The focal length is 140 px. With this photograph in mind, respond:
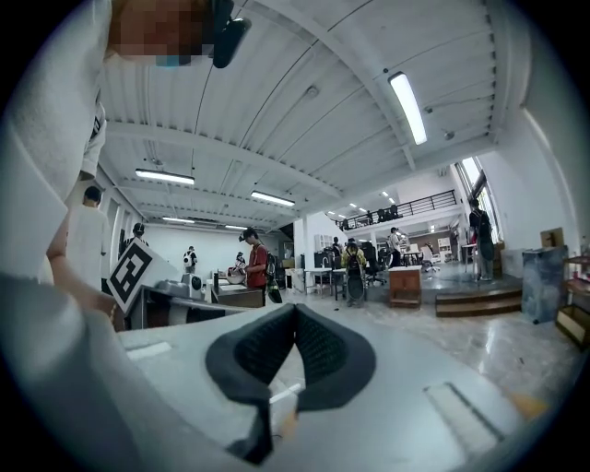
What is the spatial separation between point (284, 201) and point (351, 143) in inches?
79.88

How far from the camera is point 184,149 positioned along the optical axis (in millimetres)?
1748

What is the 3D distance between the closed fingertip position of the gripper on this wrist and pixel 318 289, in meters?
4.211

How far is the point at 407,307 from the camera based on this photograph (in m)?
2.022

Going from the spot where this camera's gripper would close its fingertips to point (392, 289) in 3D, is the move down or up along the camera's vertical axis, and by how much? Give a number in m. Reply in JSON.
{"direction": "down", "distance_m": 1.010}

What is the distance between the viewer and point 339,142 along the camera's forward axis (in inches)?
78.05

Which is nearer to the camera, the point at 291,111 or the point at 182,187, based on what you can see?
the point at 291,111

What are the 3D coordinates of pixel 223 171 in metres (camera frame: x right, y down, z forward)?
(-1.509, -1.305, 2.549)

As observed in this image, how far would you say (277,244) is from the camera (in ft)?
18.661

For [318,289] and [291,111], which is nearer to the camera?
[291,111]

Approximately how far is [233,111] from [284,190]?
90.46 inches

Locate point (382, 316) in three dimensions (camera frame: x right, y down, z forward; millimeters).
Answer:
(1469, 1405, 1937)

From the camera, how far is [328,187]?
11.015 ft

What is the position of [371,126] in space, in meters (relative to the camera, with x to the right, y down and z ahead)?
(1.133, -1.611, 1.603)

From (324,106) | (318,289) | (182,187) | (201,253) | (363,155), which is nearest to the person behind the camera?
(324,106)

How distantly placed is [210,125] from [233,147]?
0.503 m

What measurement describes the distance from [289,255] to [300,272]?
111.2 centimetres

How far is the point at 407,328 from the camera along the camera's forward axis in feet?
4.510

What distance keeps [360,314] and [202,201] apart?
492.6 cm

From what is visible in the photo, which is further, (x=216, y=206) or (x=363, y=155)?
(x=216, y=206)

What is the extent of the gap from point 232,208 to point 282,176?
240.9 cm

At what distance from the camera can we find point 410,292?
2.014 metres

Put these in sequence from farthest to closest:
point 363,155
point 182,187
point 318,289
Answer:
point 318,289 > point 182,187 > point 363,155

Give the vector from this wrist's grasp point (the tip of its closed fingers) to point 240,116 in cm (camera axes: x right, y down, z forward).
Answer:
(-73.2, -161.3, 132.1)

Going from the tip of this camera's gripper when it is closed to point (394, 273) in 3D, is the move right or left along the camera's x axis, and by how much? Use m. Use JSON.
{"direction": "right", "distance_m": 1.878}

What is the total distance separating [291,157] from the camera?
7.657 feet

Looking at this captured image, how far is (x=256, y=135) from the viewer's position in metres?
1.777
